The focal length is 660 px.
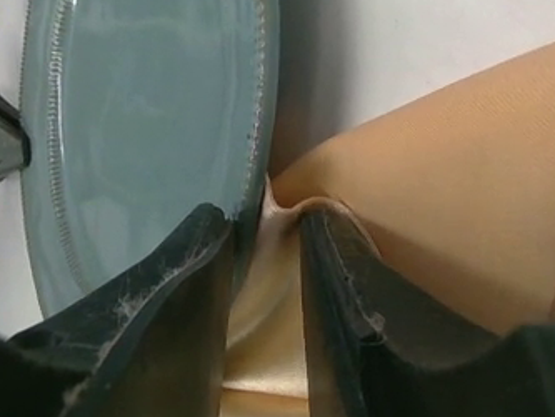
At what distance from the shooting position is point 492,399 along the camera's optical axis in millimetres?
35

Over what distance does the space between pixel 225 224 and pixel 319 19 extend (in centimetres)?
5.9

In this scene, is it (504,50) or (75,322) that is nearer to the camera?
(75,322)

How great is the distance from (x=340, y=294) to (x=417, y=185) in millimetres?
33

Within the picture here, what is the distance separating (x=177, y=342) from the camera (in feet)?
0.235

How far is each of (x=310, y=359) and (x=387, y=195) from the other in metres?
0.032

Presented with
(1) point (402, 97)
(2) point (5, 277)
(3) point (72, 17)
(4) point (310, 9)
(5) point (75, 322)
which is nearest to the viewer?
(5) point (75, 322)

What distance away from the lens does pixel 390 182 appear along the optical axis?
12.0 cm

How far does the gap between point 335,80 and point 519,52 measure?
0.049 metres

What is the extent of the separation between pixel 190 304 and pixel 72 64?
189 millimetres

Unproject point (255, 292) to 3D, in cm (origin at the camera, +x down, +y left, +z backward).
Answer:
(1.7, 0.5, -14.1)

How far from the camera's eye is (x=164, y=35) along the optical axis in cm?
18.9

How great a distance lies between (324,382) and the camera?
0.094m

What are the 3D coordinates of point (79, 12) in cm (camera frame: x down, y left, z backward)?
(-7.5, 7.7, -24.5)

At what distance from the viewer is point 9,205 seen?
0.463 metres

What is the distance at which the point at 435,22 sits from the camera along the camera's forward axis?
4.88 inches

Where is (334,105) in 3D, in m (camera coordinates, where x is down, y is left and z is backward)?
(-0.024, -0.013, -0.152)

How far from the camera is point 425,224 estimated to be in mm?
114

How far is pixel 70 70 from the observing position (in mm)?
253

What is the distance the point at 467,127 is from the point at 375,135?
21mm

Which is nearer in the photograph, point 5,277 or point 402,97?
point 402,97

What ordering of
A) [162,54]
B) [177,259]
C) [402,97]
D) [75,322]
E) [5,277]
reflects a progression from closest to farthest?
[75,322] → [177,259] → [402,97] → [162,54] → [5,277]

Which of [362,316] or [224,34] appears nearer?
[362,316]
